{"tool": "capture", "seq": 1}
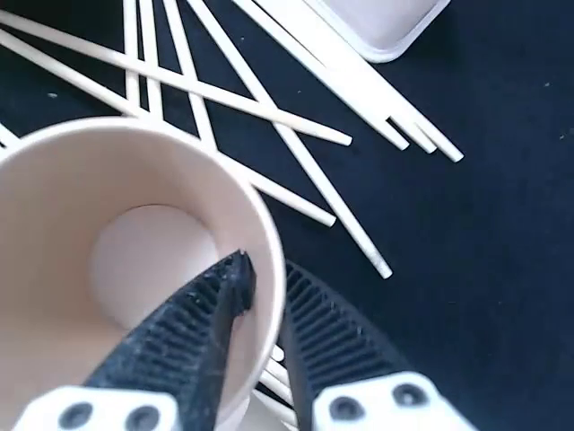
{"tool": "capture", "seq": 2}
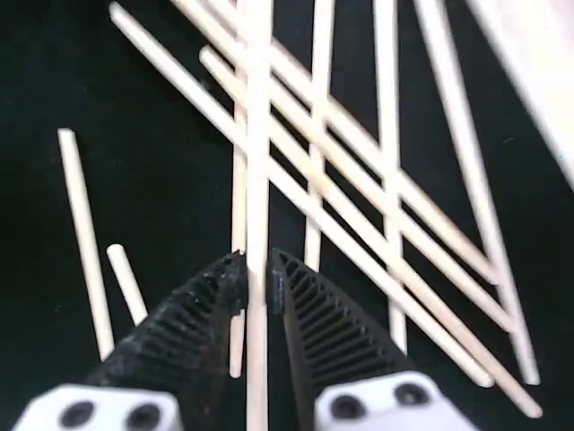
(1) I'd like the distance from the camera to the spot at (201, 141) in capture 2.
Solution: By my estimate, the spot at (201, 141) in capture 2 is 154 millimeters from the camera.
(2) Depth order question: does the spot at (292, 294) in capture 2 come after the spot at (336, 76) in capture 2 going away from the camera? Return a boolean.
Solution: False
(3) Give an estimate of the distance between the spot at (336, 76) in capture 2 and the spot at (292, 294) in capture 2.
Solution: A straight line from the spot at (336, 76) in capture 2 to the spot at (292, 294) in capture 2 would be 83 millimeters long.
